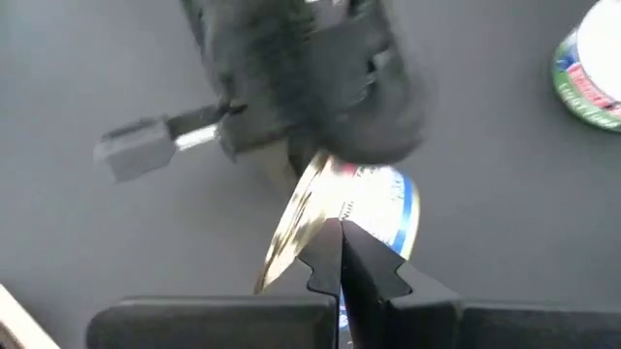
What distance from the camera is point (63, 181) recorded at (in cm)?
26.0

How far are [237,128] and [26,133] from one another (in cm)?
24.6

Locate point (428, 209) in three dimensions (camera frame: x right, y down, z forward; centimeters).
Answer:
(7.7, 2.3, 20.9)

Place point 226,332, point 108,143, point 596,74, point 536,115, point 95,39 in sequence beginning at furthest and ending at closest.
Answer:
point 95,39 > point 536,115 > point 596,74 > point 108,143 > point 226,332

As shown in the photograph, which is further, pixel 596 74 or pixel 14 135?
pixel 14 135

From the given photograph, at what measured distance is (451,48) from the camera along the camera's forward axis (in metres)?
0.232

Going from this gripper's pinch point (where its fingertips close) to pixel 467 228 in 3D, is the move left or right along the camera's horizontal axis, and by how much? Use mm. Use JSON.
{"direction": "right", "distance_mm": 89}

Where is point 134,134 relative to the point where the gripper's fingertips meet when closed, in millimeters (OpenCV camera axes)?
(-91, -37, 33)

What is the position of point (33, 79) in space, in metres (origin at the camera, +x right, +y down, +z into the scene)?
(-0.260, -0.090, 0.290)

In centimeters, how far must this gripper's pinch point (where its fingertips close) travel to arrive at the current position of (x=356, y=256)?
3.1

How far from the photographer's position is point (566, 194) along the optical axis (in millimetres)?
196

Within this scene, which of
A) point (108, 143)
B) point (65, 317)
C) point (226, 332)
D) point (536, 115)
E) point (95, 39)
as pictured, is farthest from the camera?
point (95, 39)

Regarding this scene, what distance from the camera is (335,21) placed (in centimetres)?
11.1

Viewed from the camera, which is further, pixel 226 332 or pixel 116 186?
pixel 116 186

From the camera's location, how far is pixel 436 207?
20.8 centimetres

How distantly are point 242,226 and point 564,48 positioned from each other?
25.0 cm

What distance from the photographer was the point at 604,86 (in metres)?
0.182

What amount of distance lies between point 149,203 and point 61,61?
0.173 meters

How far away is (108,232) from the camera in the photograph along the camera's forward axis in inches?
9.59

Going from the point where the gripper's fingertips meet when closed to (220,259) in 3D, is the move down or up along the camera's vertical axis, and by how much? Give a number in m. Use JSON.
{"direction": "down", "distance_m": 0.041}

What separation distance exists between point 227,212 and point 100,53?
0.199 metres

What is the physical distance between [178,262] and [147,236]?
0.033 meters

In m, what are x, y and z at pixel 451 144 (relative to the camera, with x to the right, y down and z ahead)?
(0.096, -0.021, 0.216)

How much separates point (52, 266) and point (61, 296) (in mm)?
25

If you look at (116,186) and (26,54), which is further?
(26,54)

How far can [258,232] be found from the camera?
0.224 meters

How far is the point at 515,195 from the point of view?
201 millimetres
